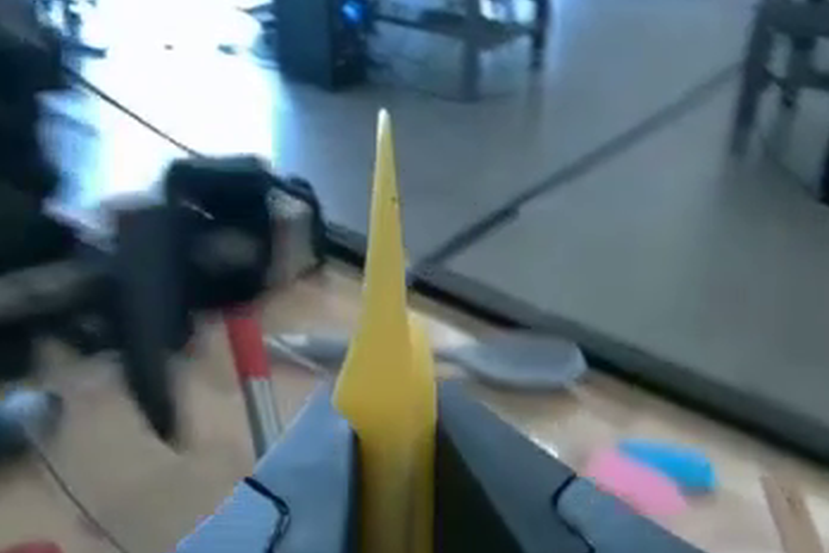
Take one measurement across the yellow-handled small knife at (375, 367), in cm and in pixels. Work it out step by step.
True size ≈ 1.2 cm
Endpoints: (341, 367), (434, 367)
Size in pixels = 434 - 341 = 93 px
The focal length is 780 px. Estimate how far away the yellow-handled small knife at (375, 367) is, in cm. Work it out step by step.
Depth = focal length * true size / size in pixels = 780 * 1.2 / 93 = 10.1 cm
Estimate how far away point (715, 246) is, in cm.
237.9
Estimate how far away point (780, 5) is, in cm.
260.8
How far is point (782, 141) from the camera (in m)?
2.92
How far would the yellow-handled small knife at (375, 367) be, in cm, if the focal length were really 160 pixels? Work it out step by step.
Depth = focal length * true size / size in pixels = 160 * 1.2 / 93 = 2.1 cm
